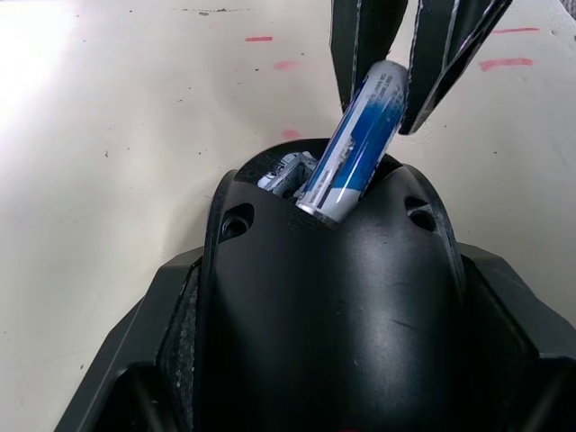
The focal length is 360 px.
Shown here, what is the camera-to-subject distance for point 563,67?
137 mm

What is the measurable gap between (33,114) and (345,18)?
13.0 centimetres

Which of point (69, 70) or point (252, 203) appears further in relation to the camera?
point (69, 70)

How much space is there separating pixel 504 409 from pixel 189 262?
70mm

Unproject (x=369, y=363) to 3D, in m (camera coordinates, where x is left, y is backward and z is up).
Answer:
(-0.016, -0.068, -0.029)

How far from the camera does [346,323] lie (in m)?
0.071

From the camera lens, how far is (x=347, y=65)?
0.280ft

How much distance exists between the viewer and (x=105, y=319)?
102 mm

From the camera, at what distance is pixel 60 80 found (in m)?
0.148

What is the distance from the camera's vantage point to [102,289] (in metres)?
0.106

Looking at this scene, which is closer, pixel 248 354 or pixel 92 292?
pixel 248 354

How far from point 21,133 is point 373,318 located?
0.486 ft

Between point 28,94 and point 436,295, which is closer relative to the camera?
point 436,295

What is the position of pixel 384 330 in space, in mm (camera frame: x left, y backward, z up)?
(-19, -70, -23)

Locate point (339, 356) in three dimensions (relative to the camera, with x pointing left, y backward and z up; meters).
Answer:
(-0.010, -0.069, -0.028)

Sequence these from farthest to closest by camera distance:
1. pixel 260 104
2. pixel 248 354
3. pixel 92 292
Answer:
pixel 260 104 → pixel 92 292 → pixel 248 354

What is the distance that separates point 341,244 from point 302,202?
0.013 metres

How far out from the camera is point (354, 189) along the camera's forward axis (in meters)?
0.080

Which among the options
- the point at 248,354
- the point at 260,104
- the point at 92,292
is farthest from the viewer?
the point at 260,104

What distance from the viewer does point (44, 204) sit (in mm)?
121

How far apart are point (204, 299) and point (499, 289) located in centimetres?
6.0

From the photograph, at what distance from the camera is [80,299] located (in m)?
0.105

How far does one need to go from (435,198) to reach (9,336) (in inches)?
4.92
